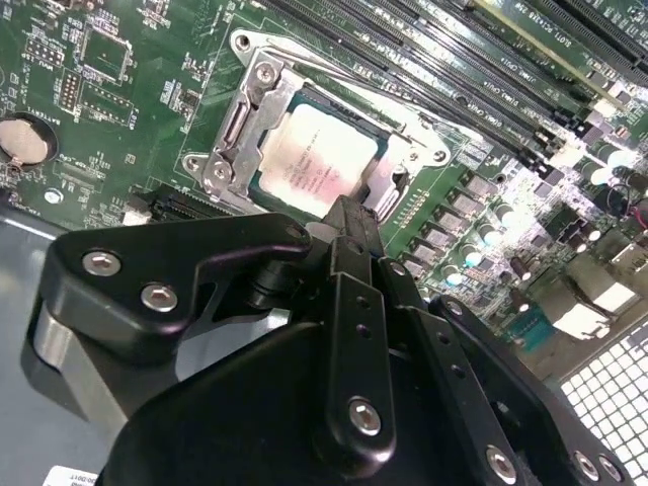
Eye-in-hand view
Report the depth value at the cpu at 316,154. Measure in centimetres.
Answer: around 17.2 centimetres
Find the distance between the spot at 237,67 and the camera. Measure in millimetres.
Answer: around 160 millimetres
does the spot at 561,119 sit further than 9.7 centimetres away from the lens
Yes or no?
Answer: yes
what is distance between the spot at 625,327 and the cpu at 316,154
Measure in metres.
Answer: around 0.171 metres
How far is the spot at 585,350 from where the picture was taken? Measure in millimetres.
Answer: around 206 millimetres
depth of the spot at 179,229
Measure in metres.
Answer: around 0.088 metres
